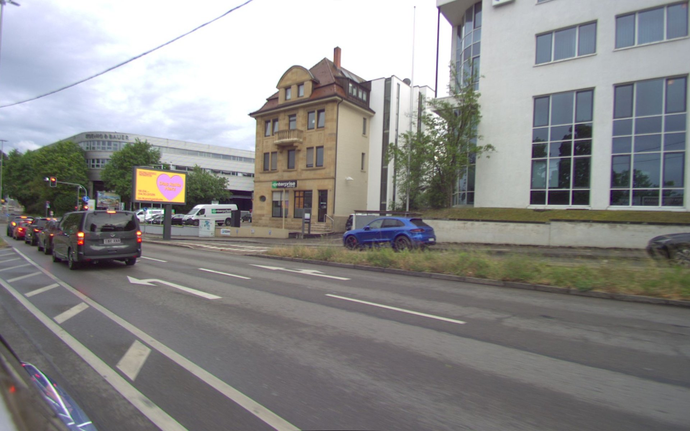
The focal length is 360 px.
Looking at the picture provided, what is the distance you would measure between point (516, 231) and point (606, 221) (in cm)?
348

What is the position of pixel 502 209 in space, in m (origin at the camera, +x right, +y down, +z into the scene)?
(9.34, -0.27, 20.49)

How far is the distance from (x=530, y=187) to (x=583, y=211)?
3193 mm

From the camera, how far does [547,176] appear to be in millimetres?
19582

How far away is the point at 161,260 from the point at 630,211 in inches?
810

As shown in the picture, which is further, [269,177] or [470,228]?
[269,177]

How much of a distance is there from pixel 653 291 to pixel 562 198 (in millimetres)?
14101

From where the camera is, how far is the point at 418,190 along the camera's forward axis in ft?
69.5

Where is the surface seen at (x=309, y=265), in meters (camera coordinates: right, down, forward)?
(-1.08, 1.79, 12.87)

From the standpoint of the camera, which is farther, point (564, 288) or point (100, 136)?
point (100, 136)

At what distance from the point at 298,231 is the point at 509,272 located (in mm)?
24255

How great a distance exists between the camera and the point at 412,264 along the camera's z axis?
10.3 m

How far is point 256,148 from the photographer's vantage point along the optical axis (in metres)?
35.5

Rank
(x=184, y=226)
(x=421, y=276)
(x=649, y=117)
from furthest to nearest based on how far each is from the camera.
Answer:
1. (x=184, y=226)
2. (x=649, y=117)
3. (x=421, y=276)

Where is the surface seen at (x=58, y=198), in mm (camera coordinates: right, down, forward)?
(-51433, -2865, 65545)

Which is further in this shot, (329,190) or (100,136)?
(100,136)

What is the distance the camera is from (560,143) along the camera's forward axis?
19.3 meters

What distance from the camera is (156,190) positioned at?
30889mm

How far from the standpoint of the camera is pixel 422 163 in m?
20.6

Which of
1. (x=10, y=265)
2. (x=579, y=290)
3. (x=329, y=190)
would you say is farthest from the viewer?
(x=329, y=190)

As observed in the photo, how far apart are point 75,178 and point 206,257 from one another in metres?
67.2

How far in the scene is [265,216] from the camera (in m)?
34.4

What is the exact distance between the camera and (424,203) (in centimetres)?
2694
